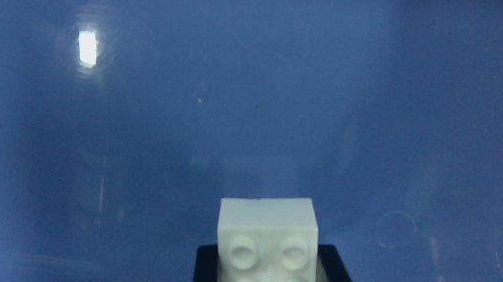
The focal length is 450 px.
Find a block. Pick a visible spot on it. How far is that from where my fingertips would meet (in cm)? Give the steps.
Where the fingertips would meet: at (265, 273), depth ≈ 16.0 cm
Block: at (268, 236), depth ≈ 14.6 cm
Forward = object depth - fingertip depth = 14.6 - 16.0 = -1.4 cm
Right of the fingertips ≈ 0.0 cm
Down from the fingertips ≈ -1.7 cm
Straight-line distance = √(forward² + right² + down²) = √((-1.4)² + 0.0² + (-1.7)²) = 2.2 cm
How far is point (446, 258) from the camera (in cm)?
17.8
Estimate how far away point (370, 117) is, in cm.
16.6
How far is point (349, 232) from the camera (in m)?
0.177
